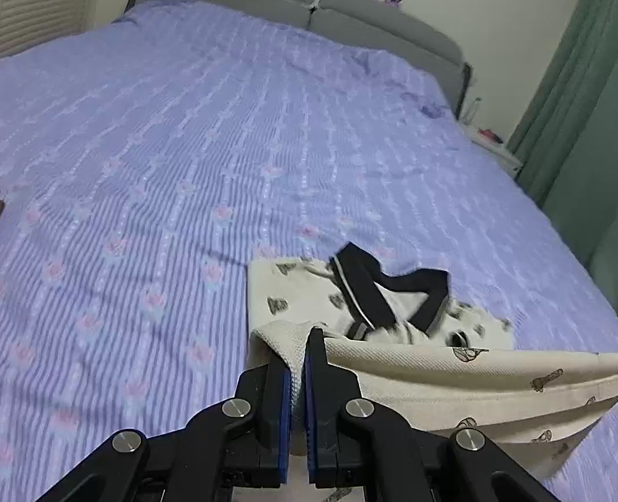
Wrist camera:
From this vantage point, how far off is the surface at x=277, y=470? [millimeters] 62 mm
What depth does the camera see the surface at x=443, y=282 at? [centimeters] 41 cm
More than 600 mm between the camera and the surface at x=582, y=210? yes
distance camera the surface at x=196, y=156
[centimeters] 45 cm
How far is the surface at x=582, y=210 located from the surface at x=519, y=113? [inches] 36 in
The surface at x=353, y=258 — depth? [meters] 0.38 m
